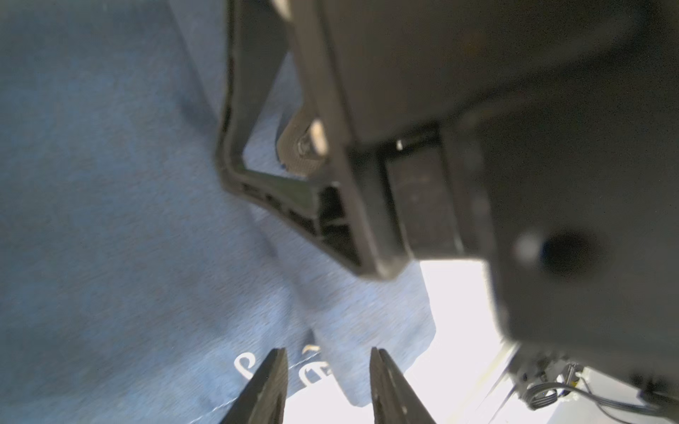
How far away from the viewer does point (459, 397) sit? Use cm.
approx. 23.5 centimetres
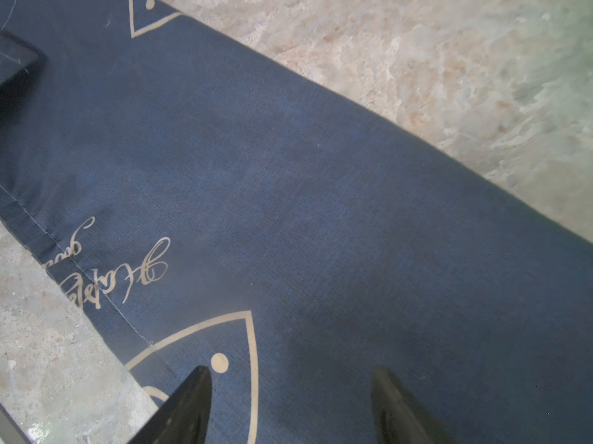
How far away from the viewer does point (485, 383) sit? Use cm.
approx. 14.2 centimetres
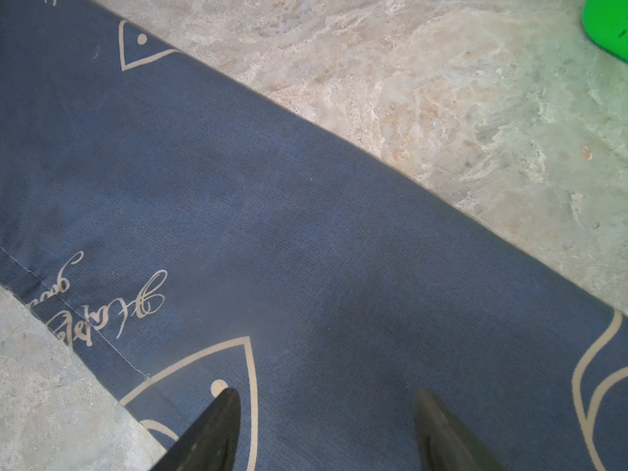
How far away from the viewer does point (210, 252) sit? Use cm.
approx. 21.0 centimetres
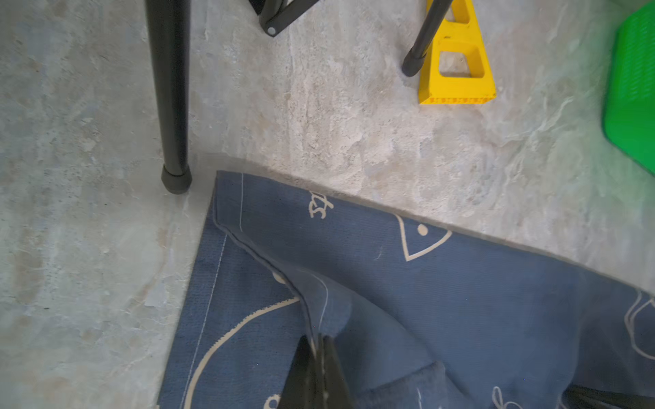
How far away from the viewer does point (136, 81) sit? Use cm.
approx. 16.1 centimetres
